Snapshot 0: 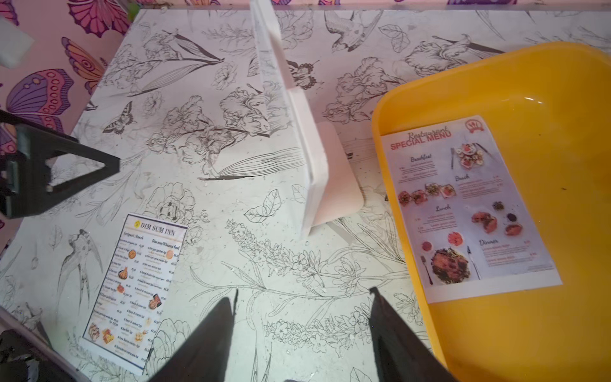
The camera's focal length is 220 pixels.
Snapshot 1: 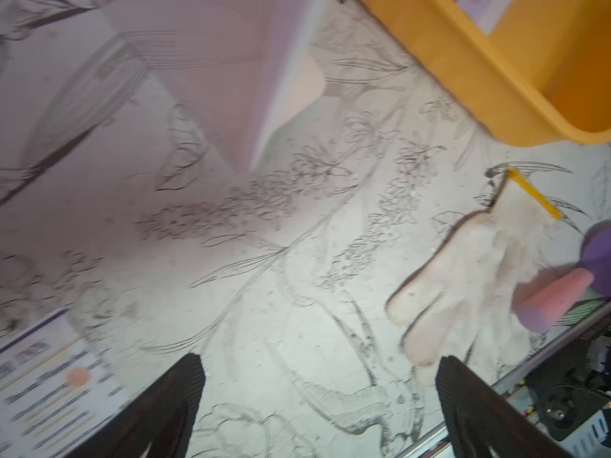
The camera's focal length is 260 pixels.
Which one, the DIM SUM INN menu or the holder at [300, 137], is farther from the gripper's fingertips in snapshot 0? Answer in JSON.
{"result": "DIM SUM INN menu"}
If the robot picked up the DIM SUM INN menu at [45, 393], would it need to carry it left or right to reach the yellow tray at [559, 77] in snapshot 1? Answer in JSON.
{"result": "right"}
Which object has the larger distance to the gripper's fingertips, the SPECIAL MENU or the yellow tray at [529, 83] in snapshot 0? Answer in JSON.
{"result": "yellow tray"}
